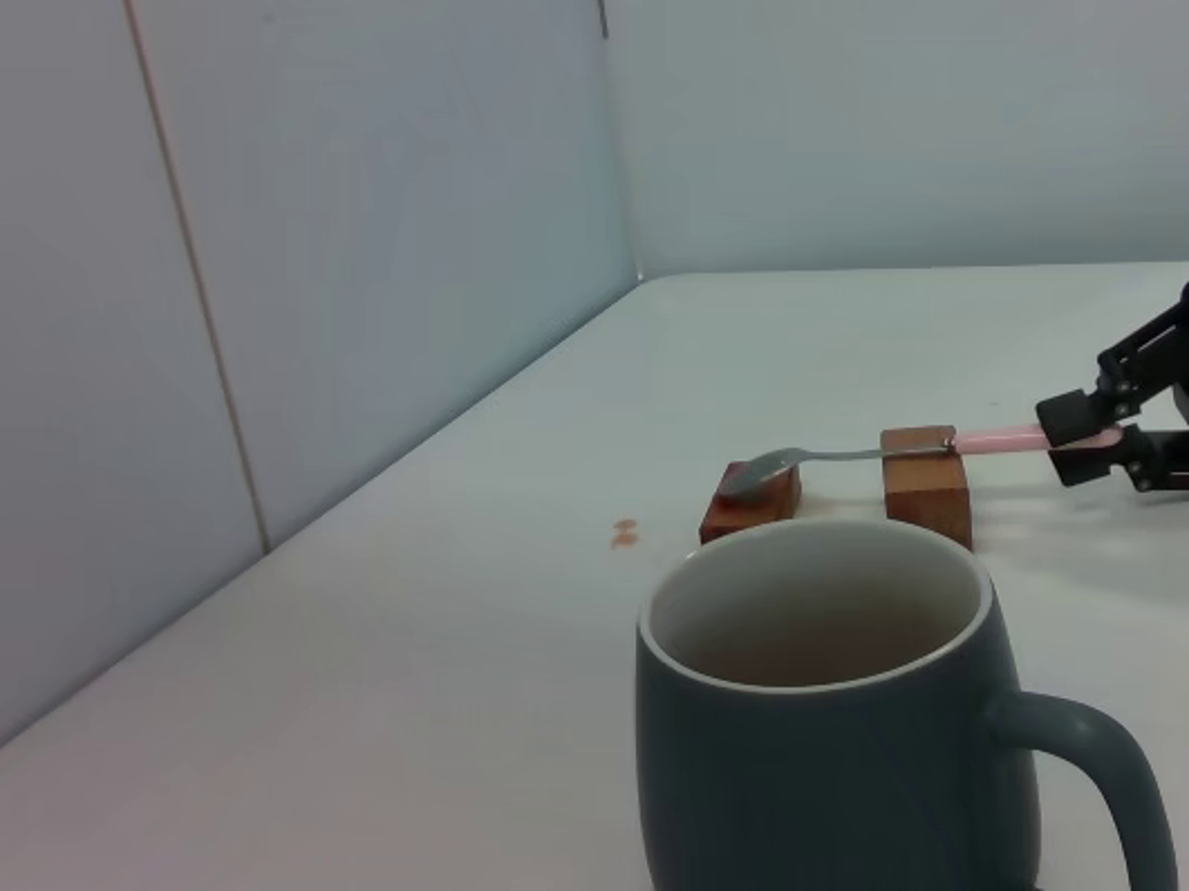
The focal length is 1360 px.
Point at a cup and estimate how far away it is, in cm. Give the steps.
Pixel: (863, 751)
Endpoints: (637, 721), (1116, 721)
Apparent span = 1116 − 637 = 479 px
True span ≈ 10.1 cm
Depth = focal length × true span ÷ apparent span = 1360 × 10.1 ÷ 479 = 28.7 cm
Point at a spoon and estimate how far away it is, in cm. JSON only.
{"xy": [896, 448], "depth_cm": 52.9}
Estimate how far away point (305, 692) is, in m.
0.476
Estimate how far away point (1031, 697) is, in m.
0.285
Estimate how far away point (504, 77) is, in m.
0.775
